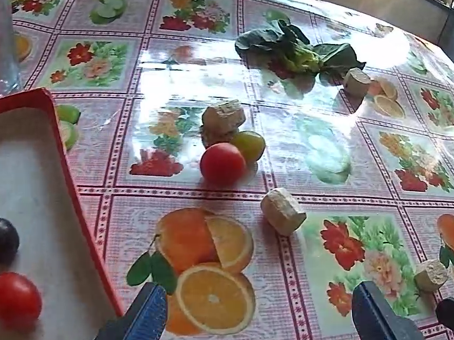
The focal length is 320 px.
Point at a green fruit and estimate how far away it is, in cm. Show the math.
Pixel: (250, 144)
Edge pixels: (239, 131), (260, 156)
Size in pixels = sqrt((260 - 239)^2 + (156 - 131)^2) = 33 px
Real size ≈ 2.7 cm
Depth = focal length * real size / size in pixels = 320 * 2.7 / 33 = 26.2 cm
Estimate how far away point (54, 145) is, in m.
0.22
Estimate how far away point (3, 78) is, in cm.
21.9
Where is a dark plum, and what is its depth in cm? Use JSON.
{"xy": [0, 239], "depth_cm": 14.7}
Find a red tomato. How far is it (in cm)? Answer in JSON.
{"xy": [14, 299], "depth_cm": 12.6}
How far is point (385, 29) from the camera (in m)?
0.53
